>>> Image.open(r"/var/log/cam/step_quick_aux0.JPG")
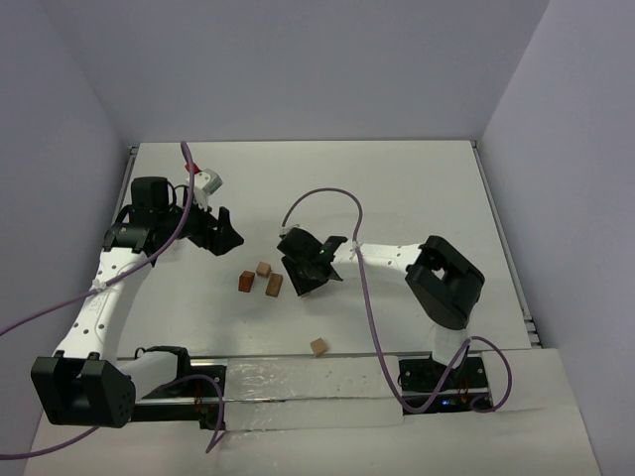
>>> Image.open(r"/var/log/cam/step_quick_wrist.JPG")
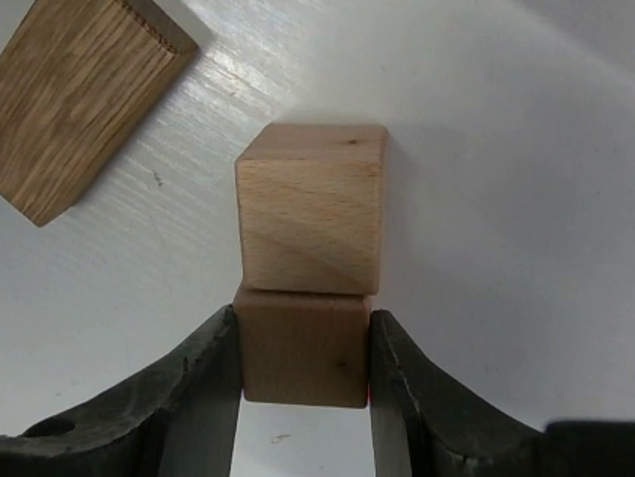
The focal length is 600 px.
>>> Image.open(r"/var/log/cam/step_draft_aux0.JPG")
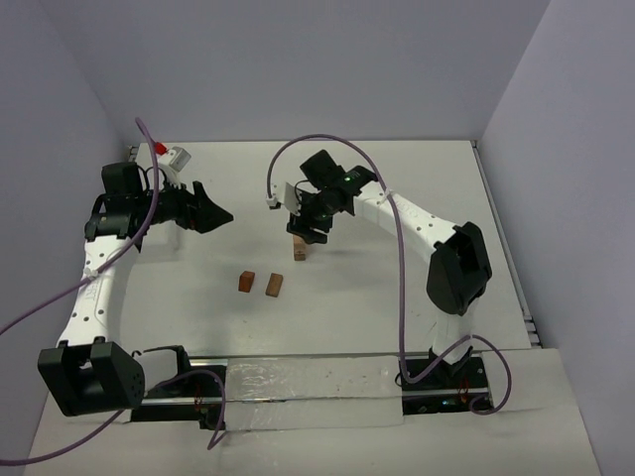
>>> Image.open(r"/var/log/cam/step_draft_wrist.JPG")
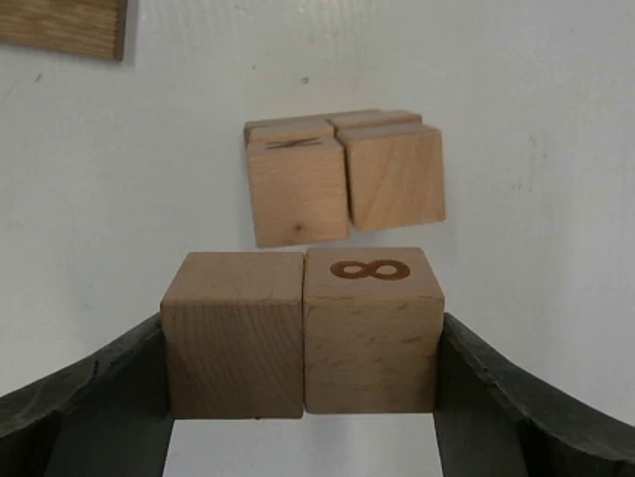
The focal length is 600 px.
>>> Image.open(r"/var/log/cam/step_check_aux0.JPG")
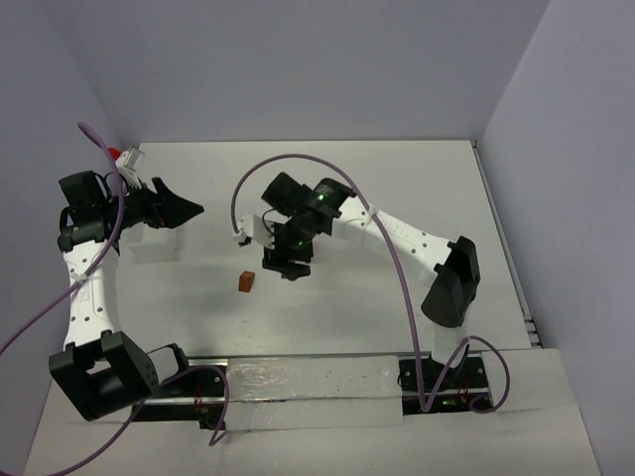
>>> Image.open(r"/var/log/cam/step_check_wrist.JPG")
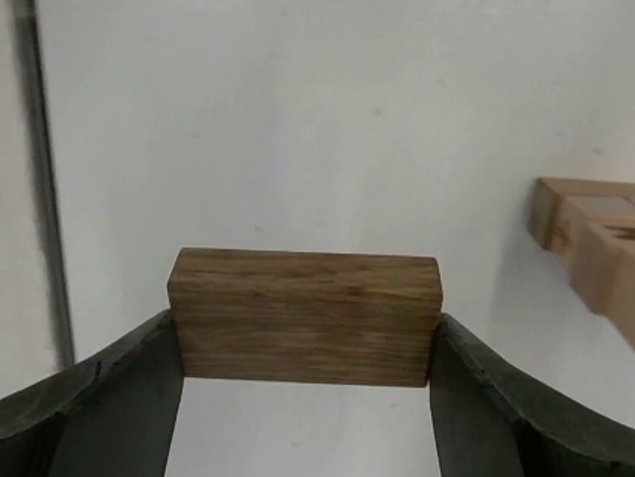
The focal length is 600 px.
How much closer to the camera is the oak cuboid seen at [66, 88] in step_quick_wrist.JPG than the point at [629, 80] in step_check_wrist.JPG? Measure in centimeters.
15.5
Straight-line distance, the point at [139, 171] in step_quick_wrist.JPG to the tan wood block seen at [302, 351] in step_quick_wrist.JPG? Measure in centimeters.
6.4
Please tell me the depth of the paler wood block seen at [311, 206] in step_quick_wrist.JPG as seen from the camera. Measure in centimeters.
11.7
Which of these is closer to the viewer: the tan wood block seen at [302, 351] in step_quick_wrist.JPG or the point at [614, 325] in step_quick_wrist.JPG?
tan wood block seen at [302, 351] in step_quick_wrist.JPG
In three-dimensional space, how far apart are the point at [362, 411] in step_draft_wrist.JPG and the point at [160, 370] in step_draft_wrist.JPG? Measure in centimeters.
4.5
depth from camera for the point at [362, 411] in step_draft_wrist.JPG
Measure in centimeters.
13.0
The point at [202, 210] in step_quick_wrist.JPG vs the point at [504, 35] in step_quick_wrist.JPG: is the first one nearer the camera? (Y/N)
N
